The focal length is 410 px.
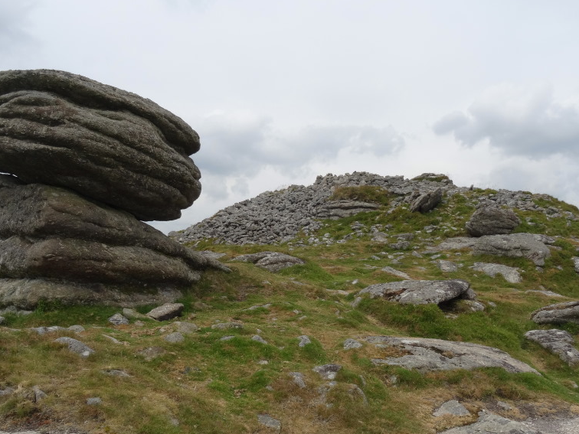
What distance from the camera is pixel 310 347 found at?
19035 millimetres

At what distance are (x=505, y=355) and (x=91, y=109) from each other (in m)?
27.1

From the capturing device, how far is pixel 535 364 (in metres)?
21.9

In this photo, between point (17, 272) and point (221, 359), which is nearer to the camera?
point (221, 359)

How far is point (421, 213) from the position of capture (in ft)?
205

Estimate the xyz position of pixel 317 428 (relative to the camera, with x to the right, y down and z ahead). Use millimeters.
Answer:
(966, 7286, 13625)

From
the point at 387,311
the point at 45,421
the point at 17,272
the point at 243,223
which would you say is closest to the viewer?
the point at 45,421

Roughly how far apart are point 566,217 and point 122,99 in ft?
197

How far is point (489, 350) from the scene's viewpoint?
21077 mm

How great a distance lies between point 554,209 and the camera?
61.0m

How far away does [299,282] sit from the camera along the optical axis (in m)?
35.0

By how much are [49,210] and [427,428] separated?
21449 millimetres

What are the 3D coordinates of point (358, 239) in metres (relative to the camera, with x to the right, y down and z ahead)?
(9.80, 3.37, 57.85)

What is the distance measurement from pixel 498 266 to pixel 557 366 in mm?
21084

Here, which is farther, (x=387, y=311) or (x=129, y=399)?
(x=387, y=311)

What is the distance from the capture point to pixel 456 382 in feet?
58.7

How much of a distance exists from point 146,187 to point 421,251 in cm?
3584

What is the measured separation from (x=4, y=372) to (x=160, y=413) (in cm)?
506

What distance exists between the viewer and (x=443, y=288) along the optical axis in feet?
91.0

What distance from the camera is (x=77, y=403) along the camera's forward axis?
11.3 m

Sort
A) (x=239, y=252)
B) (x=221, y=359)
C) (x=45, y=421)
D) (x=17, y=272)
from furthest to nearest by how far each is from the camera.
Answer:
(x=239, y=252) > (x=17, y=272) > (x=221, y=359) > (x=45, y=421)

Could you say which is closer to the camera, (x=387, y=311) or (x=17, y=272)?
(x=17, y=272)

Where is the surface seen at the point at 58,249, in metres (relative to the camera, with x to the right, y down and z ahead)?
(-12.13, 1.75, 21.98)
